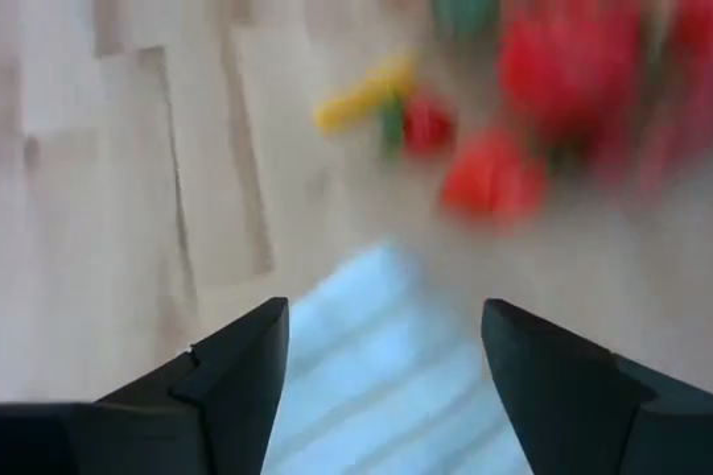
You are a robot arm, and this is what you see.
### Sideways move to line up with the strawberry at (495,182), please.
0.060 metres to the right

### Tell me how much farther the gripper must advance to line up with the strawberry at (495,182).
0.106 metres

